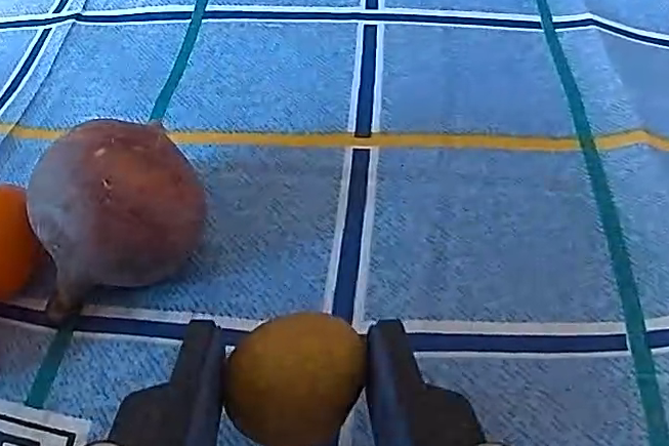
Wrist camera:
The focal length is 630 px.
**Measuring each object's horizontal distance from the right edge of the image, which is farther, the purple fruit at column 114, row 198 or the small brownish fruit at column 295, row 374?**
the purple fruit

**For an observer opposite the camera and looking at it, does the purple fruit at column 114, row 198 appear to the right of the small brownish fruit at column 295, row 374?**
yes

